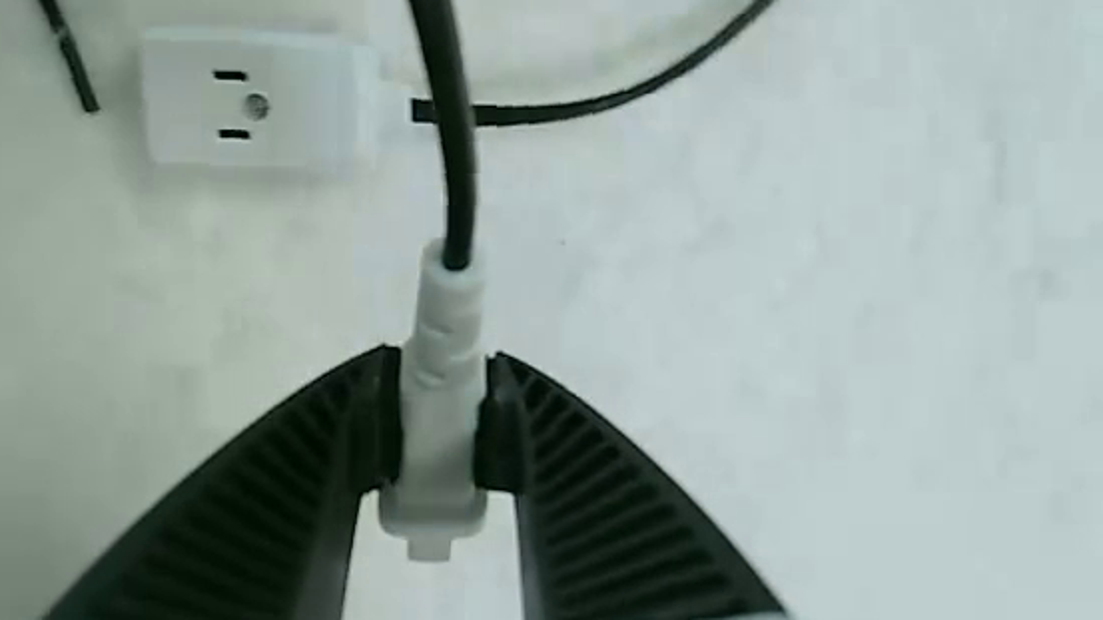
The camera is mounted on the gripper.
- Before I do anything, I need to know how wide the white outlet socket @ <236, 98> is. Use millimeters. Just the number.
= 29
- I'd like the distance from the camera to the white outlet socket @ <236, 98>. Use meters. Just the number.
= 0.188
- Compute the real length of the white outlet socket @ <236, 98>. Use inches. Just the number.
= 2.2
